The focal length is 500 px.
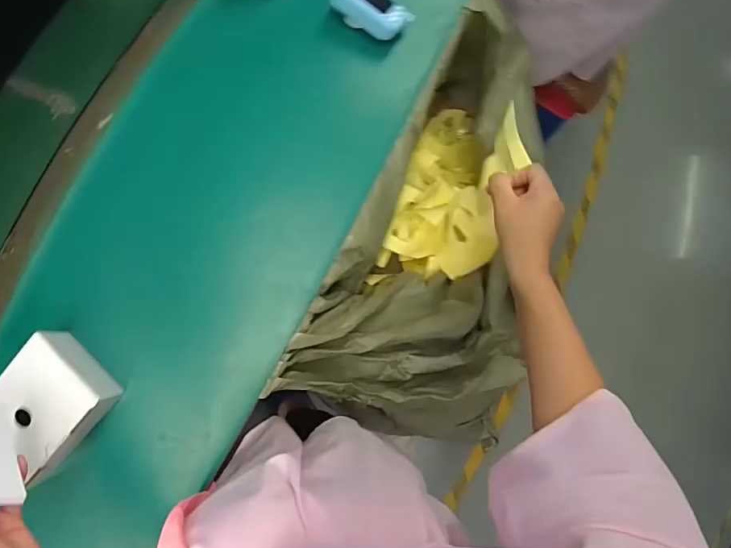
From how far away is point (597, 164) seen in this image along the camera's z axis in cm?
153.6

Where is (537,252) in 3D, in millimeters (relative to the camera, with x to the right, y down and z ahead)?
(161, -24, 442)

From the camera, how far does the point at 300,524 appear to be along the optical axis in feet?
1.076

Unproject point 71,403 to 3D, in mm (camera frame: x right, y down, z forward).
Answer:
(-260, 113, 374)

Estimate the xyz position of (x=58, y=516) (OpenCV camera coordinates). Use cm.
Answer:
(-34.6, 27.8, 43.9)

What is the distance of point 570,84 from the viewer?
98.0cm

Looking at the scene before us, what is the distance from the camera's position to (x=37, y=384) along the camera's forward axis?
370 millimetres

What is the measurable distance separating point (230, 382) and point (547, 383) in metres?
0.312

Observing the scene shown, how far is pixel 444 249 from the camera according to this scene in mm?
830

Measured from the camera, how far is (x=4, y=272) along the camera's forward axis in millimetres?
460

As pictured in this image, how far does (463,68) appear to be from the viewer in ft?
2.958

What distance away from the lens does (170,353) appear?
18.81 inches

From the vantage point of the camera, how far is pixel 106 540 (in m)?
0.445
